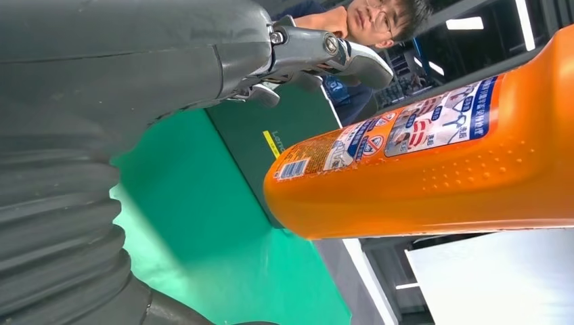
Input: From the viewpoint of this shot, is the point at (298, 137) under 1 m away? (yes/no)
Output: yes
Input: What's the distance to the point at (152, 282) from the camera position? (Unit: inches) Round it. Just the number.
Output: 14
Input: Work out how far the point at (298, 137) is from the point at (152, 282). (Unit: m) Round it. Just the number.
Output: 0.30
